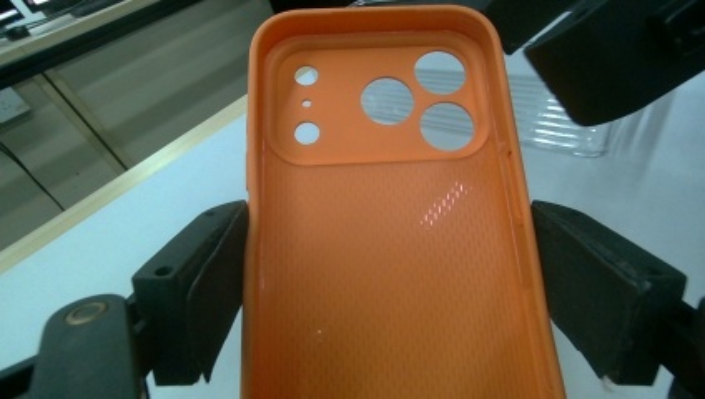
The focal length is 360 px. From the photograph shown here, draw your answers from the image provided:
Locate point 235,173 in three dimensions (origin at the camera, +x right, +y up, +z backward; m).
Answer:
(-0.107, 0.024, -0.328)

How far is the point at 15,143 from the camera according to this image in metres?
1.090

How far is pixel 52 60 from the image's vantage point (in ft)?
3.621

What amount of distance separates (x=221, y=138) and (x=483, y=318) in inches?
14.18

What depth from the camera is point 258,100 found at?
0.095 metres

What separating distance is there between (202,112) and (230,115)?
3.800ft

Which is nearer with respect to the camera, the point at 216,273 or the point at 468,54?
the point at 216,273

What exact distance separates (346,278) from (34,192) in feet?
4.821

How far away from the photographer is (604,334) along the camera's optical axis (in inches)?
2.56

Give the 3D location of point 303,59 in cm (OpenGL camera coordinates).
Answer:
(-1.4, 4.1, -10.4)

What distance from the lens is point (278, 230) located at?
92mm

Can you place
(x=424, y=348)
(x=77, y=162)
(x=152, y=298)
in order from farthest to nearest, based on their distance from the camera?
(x=77, y=162) > (x=424, y=348) > (x=152, y=298)

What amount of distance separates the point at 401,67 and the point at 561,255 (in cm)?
6.5

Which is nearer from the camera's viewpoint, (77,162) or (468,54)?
(468,54)

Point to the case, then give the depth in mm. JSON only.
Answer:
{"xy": [391, 250], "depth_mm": 91}

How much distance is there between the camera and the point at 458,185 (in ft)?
0.314

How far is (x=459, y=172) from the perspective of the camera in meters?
0.097

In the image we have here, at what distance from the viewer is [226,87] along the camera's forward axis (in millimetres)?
1554
